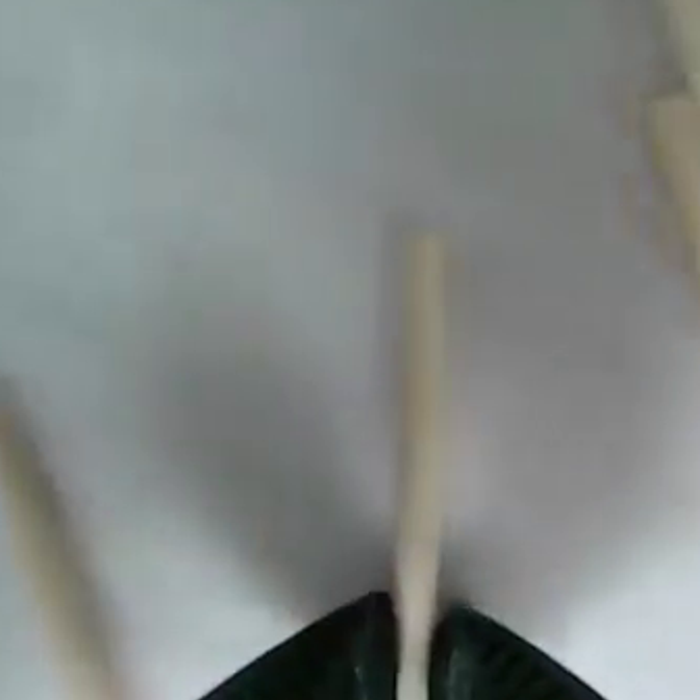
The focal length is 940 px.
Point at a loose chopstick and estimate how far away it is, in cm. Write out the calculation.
Pixel: (53, 557)
Opposite edges: (27, 580), (90, 559)
Size in the image = sqrt((90 - 27)^2 + (580 - 559)^2) = 66 px
Real size: about 1.1 cm
Distance from the camera = focal length * real size / size in the image = 940 * 1.1 / 66 = 15.7 cm
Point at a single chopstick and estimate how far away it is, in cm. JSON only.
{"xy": [421, 411], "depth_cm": 13.9}
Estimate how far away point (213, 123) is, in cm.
12.5
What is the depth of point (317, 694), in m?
0.11
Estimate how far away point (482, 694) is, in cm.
11.5
